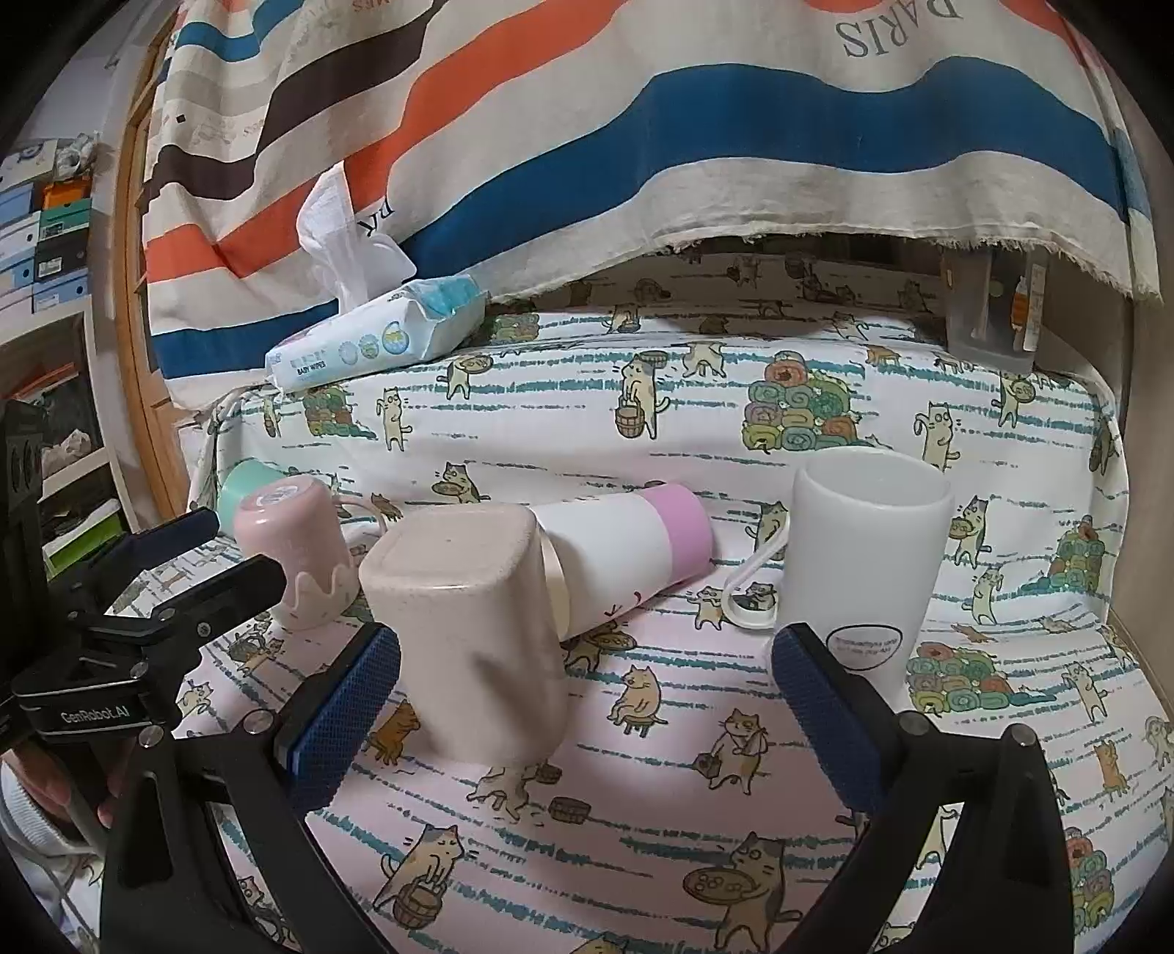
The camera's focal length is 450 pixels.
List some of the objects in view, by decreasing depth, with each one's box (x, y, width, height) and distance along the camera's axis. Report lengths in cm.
wet wipes pack: [266, 275, 220, 117], 30.7 cm
pink mug: [233, 474, 154, 156], 25.3 cm
white mug: [531, 484, 182, 155], 23.3 cm
white mug: [722, 445, 232, 254], 14.5 cm

